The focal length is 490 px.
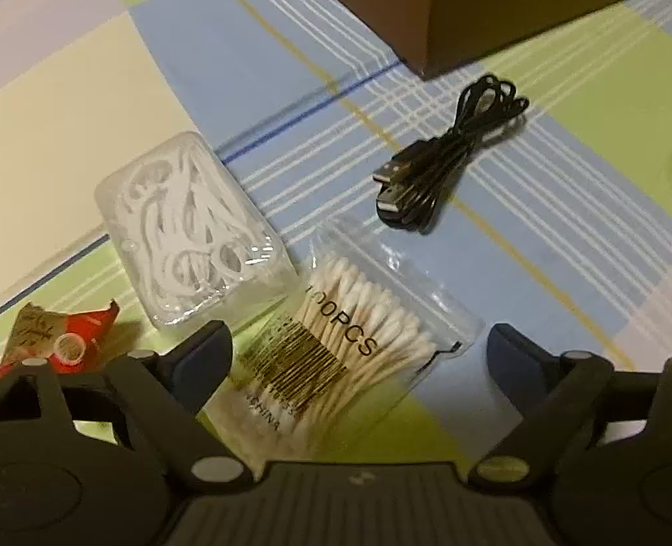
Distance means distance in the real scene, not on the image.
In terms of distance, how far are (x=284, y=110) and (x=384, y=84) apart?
0.177 ft

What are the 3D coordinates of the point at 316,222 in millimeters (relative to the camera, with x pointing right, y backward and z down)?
(-9, -206, -21)

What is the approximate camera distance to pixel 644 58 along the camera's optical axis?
9.38 inches

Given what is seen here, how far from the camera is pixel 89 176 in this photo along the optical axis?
0.226 metres

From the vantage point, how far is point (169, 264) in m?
0.175

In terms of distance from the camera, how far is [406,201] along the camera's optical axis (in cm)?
18.9

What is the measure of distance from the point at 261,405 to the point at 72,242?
0.429ft

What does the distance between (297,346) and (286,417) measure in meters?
0.025

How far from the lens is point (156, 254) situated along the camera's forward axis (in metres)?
0.177

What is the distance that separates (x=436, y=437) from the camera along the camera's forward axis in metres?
0.164

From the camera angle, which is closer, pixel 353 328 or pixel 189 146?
pixel 353 328

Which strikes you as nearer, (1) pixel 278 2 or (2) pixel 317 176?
(2) pixel 317 176

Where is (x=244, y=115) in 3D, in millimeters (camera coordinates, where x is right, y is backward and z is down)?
(-47, -236, -79)

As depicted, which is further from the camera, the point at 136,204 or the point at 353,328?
the point at 136,204

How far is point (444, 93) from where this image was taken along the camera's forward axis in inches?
9.23

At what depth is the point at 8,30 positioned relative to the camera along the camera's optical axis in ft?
0.984

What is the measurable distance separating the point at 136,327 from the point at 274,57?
163mm

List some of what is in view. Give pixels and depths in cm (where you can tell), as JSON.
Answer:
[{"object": "coiled black USB cable", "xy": [448, 153]}, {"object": "desk", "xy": [603, 123], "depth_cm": 21.8}, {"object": "crumpled red foil snack packet", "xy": [60, 336], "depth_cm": 16.2}]
